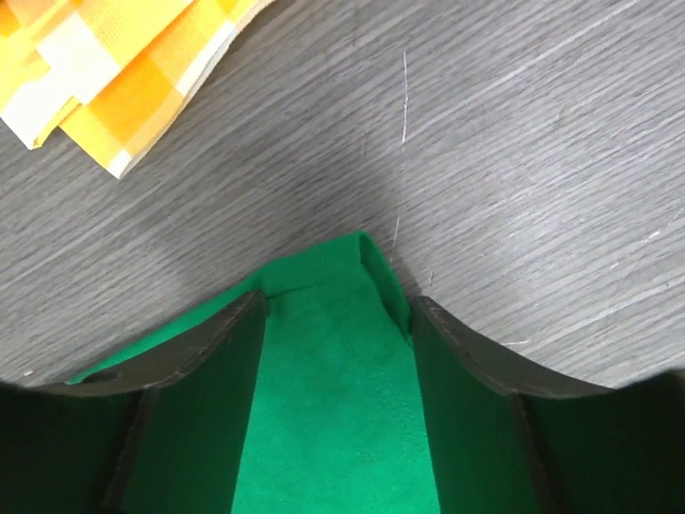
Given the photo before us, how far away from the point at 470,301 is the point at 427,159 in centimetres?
5.3

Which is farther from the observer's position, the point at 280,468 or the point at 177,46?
the point at 280,468

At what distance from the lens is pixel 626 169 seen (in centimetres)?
13.7

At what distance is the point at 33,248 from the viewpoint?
152 mm

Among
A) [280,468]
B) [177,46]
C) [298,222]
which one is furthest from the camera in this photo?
[280,468]

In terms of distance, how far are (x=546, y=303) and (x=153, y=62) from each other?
151 mm

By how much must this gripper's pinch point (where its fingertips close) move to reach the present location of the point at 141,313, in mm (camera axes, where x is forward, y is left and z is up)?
(7, 73, -3)

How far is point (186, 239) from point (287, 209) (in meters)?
0.04

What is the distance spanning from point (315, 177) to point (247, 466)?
12.0cm

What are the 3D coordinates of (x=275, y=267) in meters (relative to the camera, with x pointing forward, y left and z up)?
(0.148, 0.024, -0.004)

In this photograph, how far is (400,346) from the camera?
15.5cm

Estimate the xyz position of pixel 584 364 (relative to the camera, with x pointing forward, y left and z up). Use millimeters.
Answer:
(155, -90, -40)

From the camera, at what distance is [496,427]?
69 millimetres

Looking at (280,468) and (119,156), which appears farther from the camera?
(280,468)

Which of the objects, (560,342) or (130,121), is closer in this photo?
(130,121)

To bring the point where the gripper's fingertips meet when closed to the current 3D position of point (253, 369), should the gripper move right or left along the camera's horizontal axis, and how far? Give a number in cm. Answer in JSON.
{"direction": "left", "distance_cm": 2.6}

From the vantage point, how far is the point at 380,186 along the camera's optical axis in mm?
141

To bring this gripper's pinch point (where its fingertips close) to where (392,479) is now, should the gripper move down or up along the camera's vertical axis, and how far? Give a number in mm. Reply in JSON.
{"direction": "down", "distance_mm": 73}

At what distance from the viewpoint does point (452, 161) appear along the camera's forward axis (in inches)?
5.45

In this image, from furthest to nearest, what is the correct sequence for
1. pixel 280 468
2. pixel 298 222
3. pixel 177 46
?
1. pixel 280 468
2. pixel 298 222
3. pixel 177 46

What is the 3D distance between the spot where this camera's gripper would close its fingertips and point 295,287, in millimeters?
16

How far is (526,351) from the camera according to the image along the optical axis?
15.5cm

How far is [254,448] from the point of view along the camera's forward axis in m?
0.17

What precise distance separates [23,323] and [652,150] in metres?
0.23

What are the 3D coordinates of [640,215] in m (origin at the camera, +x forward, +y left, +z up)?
(0.141, -0.101, 0.014)

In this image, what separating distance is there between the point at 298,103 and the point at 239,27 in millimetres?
27

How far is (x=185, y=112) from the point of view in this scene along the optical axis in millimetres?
138
